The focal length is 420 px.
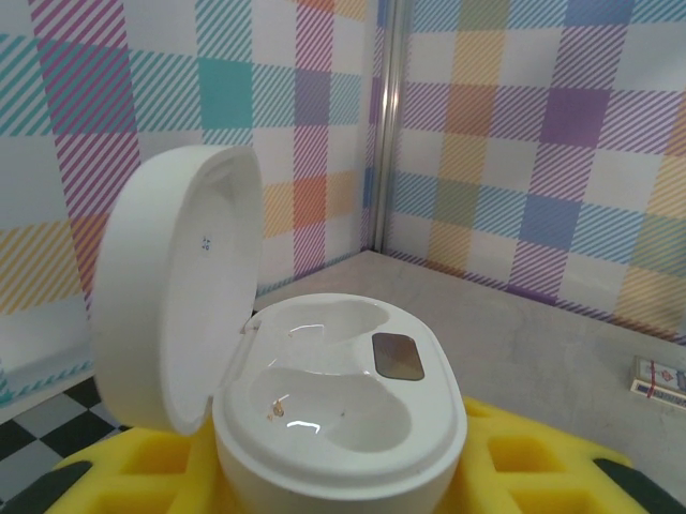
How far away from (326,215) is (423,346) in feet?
2.42

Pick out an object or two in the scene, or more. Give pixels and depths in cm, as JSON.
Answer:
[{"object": "charging case", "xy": [333, 397], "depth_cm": 6.8}]

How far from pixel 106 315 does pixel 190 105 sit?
0.54m

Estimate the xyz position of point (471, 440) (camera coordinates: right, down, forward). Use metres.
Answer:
(0.021, 0.029, 0.066)

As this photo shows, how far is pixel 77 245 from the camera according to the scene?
0.47 metres

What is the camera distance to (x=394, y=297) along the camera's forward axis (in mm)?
694

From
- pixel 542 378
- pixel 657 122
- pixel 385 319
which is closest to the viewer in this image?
pixel 385 319

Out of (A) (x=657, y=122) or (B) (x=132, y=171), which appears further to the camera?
(A) (x=657, y=122)

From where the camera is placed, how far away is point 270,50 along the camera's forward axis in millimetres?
608

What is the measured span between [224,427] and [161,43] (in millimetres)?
537

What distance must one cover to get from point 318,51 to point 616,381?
0.64 meters

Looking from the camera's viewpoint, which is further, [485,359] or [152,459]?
[485,359]

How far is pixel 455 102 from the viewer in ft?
2.58

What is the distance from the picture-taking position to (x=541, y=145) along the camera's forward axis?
715 millimetres

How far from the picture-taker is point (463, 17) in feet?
2.43

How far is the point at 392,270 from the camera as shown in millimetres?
801

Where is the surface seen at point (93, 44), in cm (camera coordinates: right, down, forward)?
(-25.1, -22.1, 42.9)

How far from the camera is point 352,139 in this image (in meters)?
0.82
